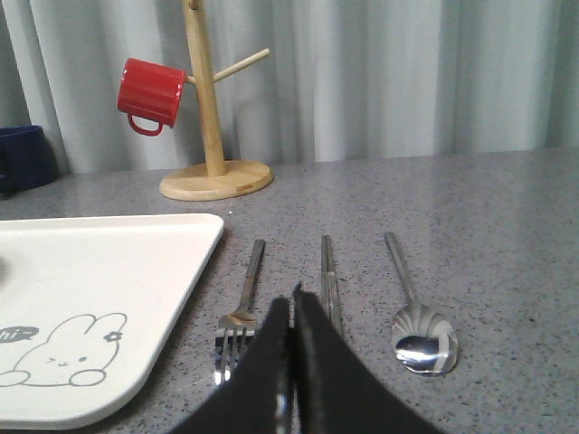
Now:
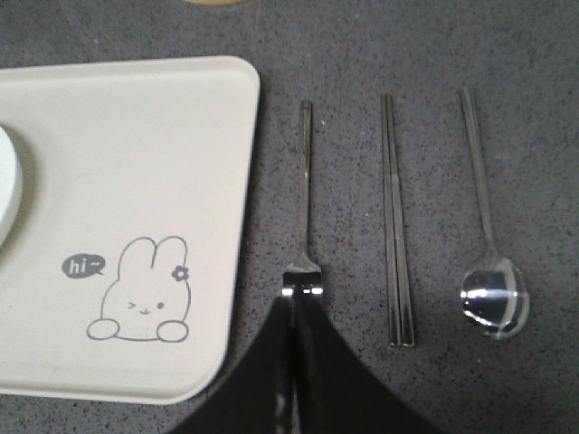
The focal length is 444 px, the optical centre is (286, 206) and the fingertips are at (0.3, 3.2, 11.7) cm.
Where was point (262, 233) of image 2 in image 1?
[205, 311]
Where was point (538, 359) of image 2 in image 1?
[476, 389]
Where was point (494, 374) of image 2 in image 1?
[432, 402]
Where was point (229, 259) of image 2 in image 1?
[165, 324]
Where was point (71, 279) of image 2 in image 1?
out of view
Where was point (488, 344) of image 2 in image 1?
[423, 380]
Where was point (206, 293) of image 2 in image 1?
[134, 349]
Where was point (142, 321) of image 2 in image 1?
[57, 371]
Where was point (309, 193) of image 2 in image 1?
[254, 286]
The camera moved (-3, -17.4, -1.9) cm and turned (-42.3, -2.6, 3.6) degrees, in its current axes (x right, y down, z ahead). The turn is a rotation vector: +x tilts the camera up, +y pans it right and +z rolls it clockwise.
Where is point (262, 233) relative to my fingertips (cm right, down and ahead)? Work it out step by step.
Same point in image 1: (205, 311)
Lens distortion: small
Without the rotation = (205, 311) rotated by (42.3, 2.6, -3.6) degrees = (215, -34)
Shift in y = -34 - 233 = -267 px
Pixels from centre = -34 - 206 = -240 px
Depth = (focal length * move down - pixels from centre * move ahead) / shift = (444 * (-17.4) - (-240) * (-1.9)) / (-267) = (-7725.6 - 456) / (-267) = -8181.6 / (-267) = 30.6 cm
Right of the camera = (x - centre x) * depth / focal length = (262 - 286) * 30.6 / 444 = -1.7 cm
Down from the camera = (y - centre y) * depth / focal length = (233 - 206) * 30.6 / 444 = 1.9 cm
From the fingertips = (right, down, depth) - fingertips = (-1.7, 1.9, 30.6) - (0.3, 3.2, 11.7) = (-2.0, -1.3, 18.9) cm
If I closed now, would that point be between the fingertips? no
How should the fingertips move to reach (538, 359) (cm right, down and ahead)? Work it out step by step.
Same point in image 1: (476, 389)
Lens distortion: small
Without the rotation = (476, 389) rotated by (42.3, 2.6, -3.6) degrees = (500, 32)
Shift in y = 32 - 359 = -327 px
Pixels from centre = 32 - 206 = -174 px
Depth = (focal length * move down - pixels from centre * move ahead) / shift = (444 * (-17.4) - (-174) * (-1.9)) / (-327) = (-7725.6 - 330.6) / (-327) = -8056.2 / (-327) = 24.6 cm
Right of the camera ≈ 13.8 cm
Down from the camera ≈ 8.4 cm
From the fingertips = (right, down, depth) - fingertips = (13.8, 8.4, 24.6) - (0.3, 3.2, 11.7) = (13.5, 5.2, 12.9) cm
If I closed now, would that point be between the fingertips? no
